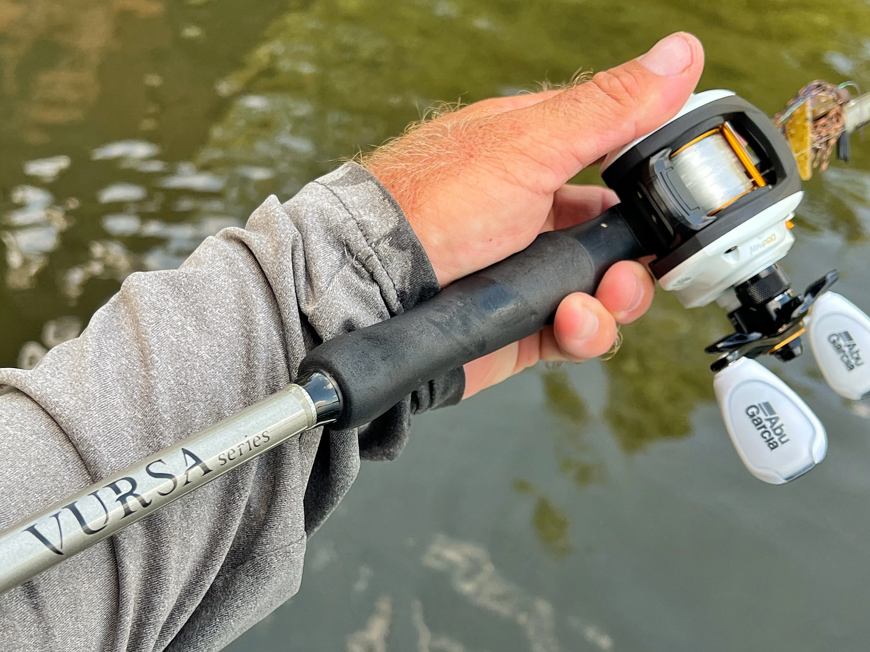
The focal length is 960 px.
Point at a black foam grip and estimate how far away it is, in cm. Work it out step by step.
Location: (468, 318)
Endpoints: (338, 388), (631, 232)
Size in pixels = √((631 - 338)² + (388 - 232)²) = 332 px
Actual size ≈ 9.5 cm
Distance from the camera = focal length × actual size / size in pixels = 960 × 9.5 / 332 = 27.5 cm
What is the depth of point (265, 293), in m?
0.266
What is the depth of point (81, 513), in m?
0.202
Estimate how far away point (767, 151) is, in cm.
30.3
